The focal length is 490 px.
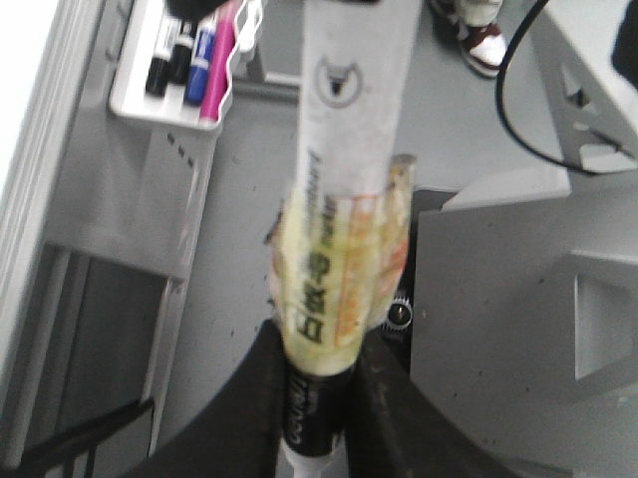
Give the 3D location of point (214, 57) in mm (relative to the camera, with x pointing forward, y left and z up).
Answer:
(400, 85, 131)

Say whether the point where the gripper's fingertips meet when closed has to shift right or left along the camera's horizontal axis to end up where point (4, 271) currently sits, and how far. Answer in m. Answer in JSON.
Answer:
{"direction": "left", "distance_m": 0.135}

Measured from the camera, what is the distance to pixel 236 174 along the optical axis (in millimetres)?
1080

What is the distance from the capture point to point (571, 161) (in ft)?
1.662

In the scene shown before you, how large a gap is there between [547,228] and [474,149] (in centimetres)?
60.5

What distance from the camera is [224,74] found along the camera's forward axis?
400 millimetres

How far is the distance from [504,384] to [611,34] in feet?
1.287

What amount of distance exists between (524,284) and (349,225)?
0.556 meters

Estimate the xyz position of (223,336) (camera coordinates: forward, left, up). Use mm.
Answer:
(1009, 197, -240)

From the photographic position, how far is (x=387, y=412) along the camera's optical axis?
0.254 feet

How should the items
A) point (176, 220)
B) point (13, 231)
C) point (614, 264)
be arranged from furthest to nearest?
point (176, 220) → point (614, 264) → point (13, 231)

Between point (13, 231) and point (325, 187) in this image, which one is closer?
point (325, 187)

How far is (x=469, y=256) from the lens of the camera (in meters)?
0.703

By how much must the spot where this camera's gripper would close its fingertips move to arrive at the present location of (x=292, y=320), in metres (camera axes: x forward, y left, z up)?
(-0.024, 0.005, 0.014)

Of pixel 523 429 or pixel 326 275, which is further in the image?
pixel 523 429

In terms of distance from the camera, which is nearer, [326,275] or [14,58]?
[326,275]

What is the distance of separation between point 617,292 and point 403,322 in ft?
1.416

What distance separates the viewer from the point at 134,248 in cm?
44.7

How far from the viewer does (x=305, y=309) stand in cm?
8.8

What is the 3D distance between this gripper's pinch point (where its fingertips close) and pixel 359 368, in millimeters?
25

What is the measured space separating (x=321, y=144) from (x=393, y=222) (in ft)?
0.079

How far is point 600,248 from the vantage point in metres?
0.481

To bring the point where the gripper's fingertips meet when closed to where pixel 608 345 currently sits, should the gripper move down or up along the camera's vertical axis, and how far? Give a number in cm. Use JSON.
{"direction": "down", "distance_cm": 8.0}

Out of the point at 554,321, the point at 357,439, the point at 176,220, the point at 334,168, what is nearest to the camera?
the point at 334,168

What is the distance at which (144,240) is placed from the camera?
47.1 cm

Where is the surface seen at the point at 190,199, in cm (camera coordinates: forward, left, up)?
(62.7, 16.4, 2.5)
